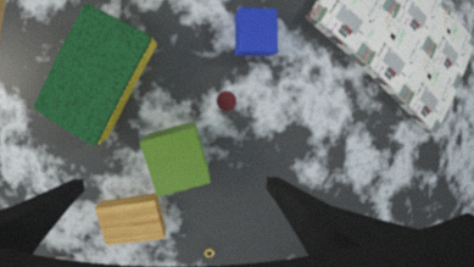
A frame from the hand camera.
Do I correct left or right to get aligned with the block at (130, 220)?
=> Left.
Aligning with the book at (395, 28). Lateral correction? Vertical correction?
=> 228 mm to the right, 117 mm up.
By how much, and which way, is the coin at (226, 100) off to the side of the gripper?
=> 43 mm to the right.
